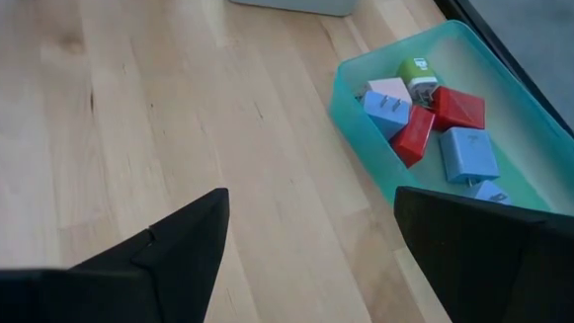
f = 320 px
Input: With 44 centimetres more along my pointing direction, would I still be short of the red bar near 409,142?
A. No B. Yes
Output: A. No
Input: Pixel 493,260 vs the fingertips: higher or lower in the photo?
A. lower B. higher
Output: A. lower
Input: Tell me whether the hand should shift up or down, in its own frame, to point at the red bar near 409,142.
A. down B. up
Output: A. down
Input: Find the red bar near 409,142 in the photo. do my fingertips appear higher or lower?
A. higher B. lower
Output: B. lower
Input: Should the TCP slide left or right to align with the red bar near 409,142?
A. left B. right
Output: B. right
